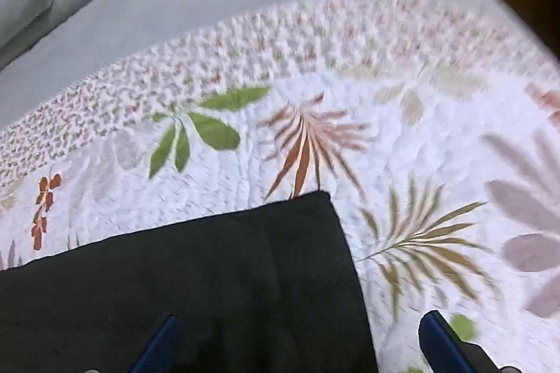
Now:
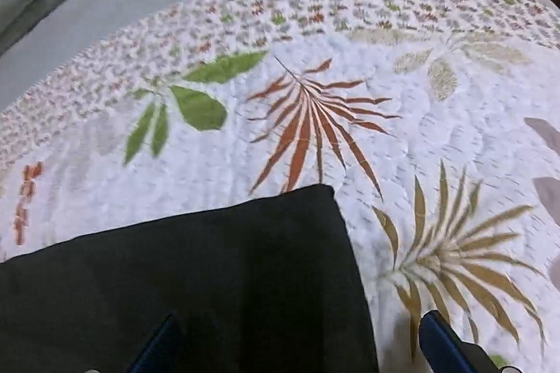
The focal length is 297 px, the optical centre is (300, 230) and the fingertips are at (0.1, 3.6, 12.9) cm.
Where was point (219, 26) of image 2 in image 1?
[227, 60]
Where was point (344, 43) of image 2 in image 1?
[334, 79]
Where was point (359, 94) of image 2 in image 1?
[346, 123]
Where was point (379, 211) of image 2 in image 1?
[364, 210]
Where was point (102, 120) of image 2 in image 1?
[123, 138]
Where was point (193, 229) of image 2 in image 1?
[214, 229]
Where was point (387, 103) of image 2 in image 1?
[368, 129]
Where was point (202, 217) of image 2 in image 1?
[226, 219]
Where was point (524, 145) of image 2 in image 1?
[477, 156]
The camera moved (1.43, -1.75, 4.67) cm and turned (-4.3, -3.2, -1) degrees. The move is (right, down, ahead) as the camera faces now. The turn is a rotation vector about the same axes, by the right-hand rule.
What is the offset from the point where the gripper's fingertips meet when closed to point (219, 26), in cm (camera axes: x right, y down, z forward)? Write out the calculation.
Match in image 1: (227, 60)
Lens distortion: too large to triangulate
Depth by eye ≈ 21.9 cm
Right of the camera ≈ -7.4 cm
Down from the camera ≈ -18.9 cm
From the fingertips = (right, down, depth) - fingertips = (-7.4, -18.9, 21.9) - (0.1, 3.6, 12.9) = (-7.5, -22.5, 9.0) cm
Between the fingers? no
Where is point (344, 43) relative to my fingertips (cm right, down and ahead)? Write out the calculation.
Match in image 1: (334, 79)
Lens distortion: too large to triangulate
Depth by eye ≈ 18.4 cm
Right of the camera ≈ 3.3 cm
Down from the camera ≈ -13.8 cm
From the fingertips = (right, down, depth) - fingertips = (3.3, -13.8, 18.4) - (0.1, 3.6, 12.9) = (3.2, -17.4, 5.5) cm
Between the fingers? no
